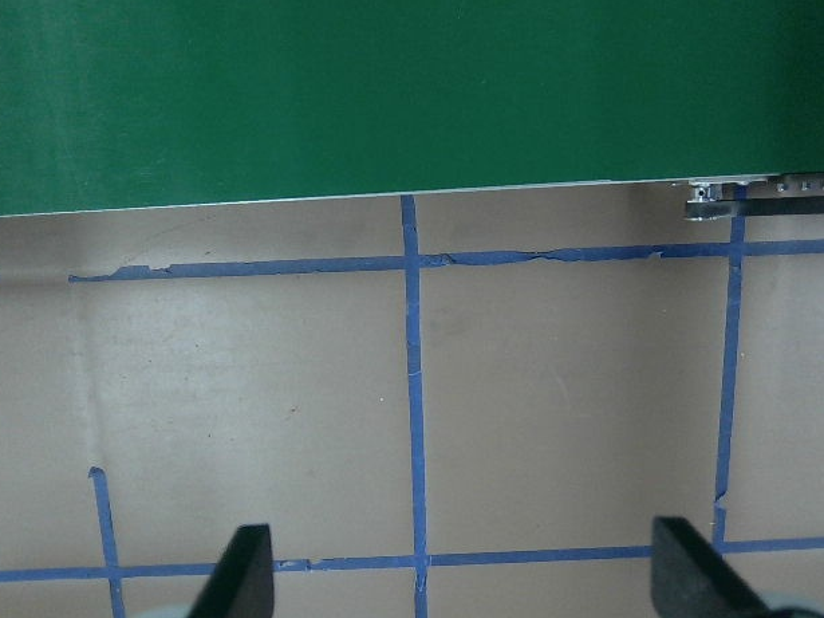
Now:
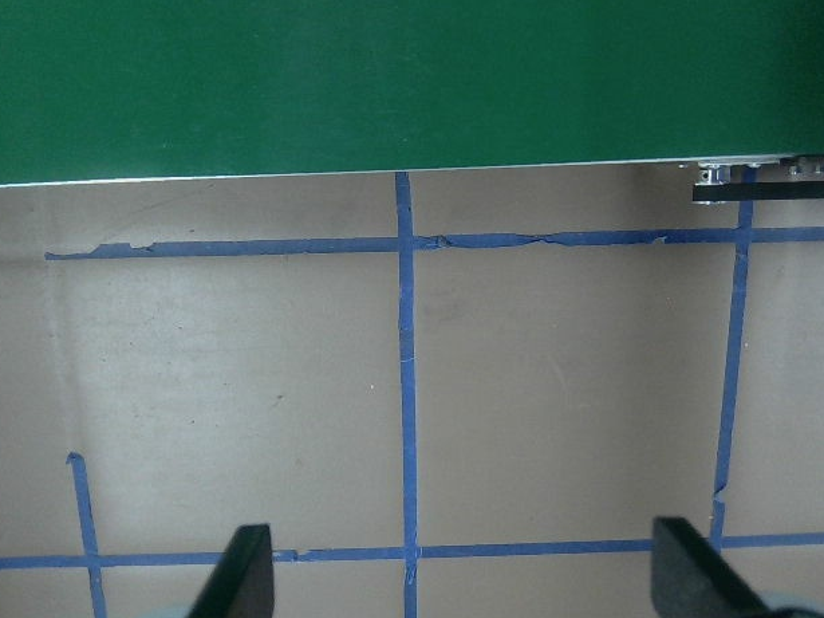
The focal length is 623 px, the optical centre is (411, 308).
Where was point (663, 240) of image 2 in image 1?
[659, 255]
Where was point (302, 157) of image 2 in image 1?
[313, 183]
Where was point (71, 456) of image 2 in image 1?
[93, 470]
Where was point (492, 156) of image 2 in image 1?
[493, 178]
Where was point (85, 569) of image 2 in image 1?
[105, 579]
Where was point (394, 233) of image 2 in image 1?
[400, 252]
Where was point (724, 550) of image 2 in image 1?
[725, 554]
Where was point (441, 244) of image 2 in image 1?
[445, 262]
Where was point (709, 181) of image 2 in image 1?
[701, 199]
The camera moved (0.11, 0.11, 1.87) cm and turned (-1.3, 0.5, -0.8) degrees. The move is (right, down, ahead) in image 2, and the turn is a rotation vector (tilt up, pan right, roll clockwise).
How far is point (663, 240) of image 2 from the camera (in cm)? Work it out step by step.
Same point in image 1: (659, 255)
Lens distortion: small
Corrected for the turn = (659, 255) rotated by (1.3, -0.5, 0.8) degrees = (654, 244)
Parallax in x = 654 - 663 = -9 px, too small to triangulate
Depth ≈ 43.9 cm
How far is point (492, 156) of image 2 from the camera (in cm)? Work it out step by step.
Same point in image 1: (493, 178)
Lens distortion: small
Corrected for the turn = (493, 178) rotated by (1.3, -0.5, 0.8) degrees = (490, 164)
Parallax in y = 164 - 156 = 8 px, too small to triangulate
Depth ≈ 35.2 cm
